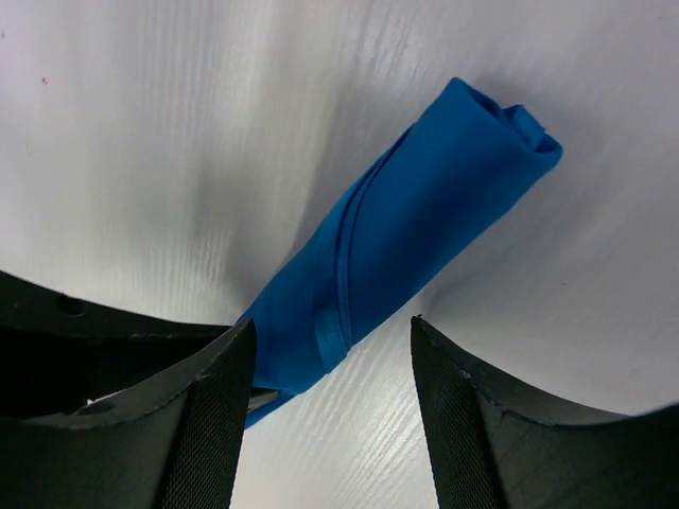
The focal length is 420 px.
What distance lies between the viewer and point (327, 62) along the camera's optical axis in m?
0.130

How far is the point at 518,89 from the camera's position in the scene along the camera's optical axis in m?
0.110

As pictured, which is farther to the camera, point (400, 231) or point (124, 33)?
point (124, 33)

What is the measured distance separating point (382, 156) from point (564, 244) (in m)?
0.060

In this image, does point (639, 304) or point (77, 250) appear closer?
point (639, 304)

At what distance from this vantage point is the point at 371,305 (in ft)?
0.454

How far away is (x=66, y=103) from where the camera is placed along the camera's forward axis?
191 millimetres

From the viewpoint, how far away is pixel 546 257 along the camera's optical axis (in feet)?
0.412

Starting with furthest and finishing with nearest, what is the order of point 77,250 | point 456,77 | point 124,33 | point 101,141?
1. point 77,250
2. point 101,141
3. point 124,33
4. point 456,77

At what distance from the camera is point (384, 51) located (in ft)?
0.397

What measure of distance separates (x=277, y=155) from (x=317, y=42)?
0.041m

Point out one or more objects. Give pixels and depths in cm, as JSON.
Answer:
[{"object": "roll", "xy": [403, 239], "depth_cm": 12.2}]

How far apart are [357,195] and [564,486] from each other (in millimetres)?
92

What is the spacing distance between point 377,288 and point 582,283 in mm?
62

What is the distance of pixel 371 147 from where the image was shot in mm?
136

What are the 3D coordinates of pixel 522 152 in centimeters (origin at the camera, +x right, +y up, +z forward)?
(4.4, 2.5, 9.8)

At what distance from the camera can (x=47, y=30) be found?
0.581 feet

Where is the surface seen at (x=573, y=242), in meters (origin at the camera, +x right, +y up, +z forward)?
(0.069, 0.004, 0.120)
